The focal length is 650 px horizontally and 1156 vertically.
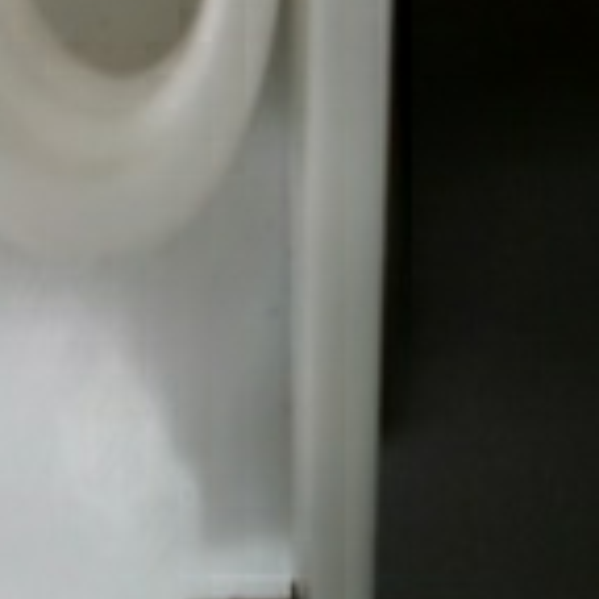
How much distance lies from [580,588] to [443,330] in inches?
1.52

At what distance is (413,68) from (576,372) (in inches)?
1.52

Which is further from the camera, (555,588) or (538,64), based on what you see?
(555,588)

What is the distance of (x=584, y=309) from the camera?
102 mm

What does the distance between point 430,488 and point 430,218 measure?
2.6 cm

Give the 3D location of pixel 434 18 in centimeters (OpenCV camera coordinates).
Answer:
(1.9, -2.2, 9.1)

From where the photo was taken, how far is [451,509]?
0.108 metres

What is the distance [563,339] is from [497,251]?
0.014 m

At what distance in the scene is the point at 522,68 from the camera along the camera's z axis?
0.093 meters

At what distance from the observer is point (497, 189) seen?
3.80 inches

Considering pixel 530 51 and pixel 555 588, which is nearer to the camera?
pixel 530 51

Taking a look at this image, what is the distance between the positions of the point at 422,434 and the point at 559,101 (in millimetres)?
34

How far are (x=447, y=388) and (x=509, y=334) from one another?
1.0 centimetres

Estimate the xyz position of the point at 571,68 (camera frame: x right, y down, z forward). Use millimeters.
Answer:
(38, -18, 94)

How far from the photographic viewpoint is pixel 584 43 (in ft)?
0.305

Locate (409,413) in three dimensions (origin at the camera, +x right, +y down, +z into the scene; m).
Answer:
(0.017, 0.010, 0.104)

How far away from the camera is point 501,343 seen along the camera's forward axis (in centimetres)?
10.2

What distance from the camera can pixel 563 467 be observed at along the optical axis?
108mm

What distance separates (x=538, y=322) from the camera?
10.2cm

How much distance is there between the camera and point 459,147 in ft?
0.310
